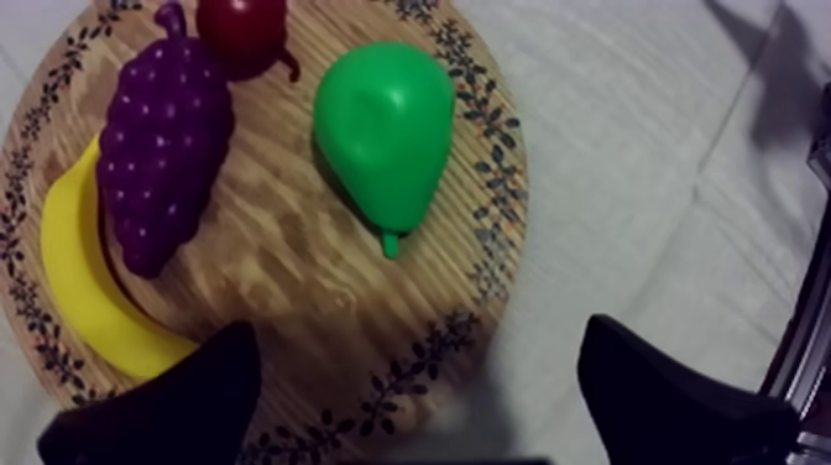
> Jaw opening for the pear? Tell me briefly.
The width across the pear works out to 0.062 metres.
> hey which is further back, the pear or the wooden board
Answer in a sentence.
Of the pear and the wooden board, the one sitting further away is the wooden board.
